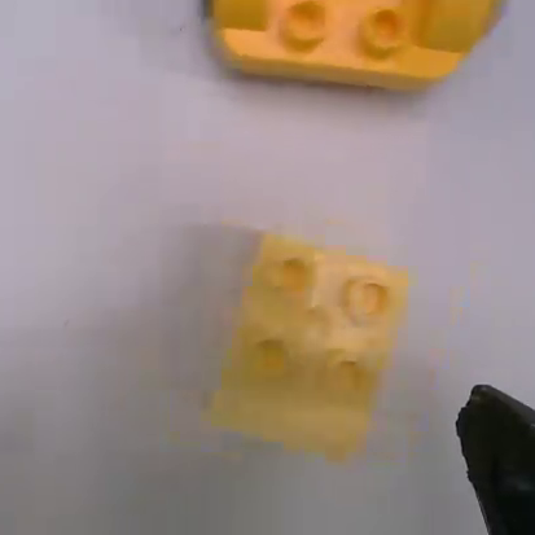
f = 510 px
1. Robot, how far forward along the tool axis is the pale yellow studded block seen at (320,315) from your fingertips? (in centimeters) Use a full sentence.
Moving straight along its axis, the tool tip reaches the level of the pale yellow studded block seen at (320,315) after 1.5 cm.
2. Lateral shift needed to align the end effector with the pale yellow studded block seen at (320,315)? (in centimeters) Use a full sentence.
For the fingers to line up with the pale yellow studded block seen at (320,315), the hand should shift 2.2 cm right.
